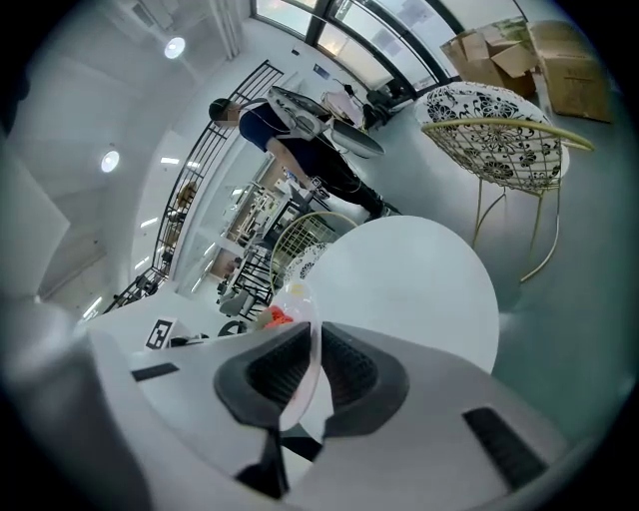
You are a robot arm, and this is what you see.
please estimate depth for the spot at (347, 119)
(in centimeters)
317.6 cm
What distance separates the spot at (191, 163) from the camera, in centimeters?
321.2 cm
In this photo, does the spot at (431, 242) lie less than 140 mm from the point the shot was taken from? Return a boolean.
false
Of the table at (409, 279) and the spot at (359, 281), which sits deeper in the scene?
the spot at (359, 281)
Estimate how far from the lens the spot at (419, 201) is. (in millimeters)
1108 mm
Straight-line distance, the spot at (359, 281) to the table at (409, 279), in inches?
4.4 in
